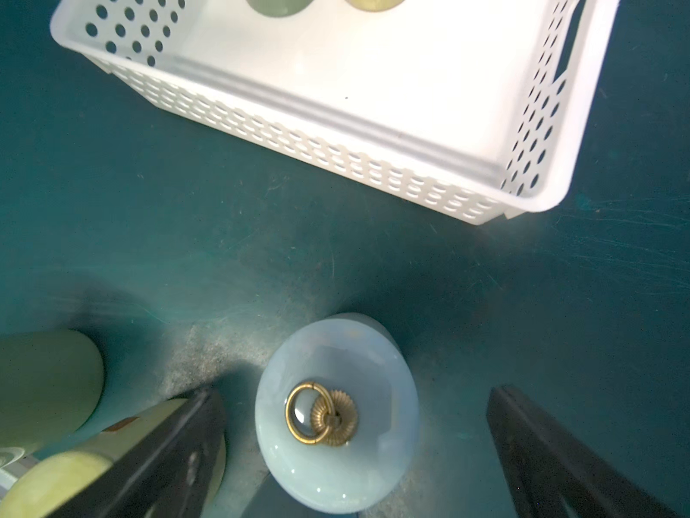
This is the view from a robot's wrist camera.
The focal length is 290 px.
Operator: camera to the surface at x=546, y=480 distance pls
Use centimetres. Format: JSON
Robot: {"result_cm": 7.3}
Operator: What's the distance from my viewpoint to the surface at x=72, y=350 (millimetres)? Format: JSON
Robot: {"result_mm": 225}
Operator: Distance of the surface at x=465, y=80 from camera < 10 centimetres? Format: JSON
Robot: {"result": false}
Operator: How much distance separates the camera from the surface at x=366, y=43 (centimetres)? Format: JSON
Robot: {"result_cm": 26.4}
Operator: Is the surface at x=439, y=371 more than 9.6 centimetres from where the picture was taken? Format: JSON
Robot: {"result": true}
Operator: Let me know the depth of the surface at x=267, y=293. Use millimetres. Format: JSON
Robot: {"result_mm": 243}
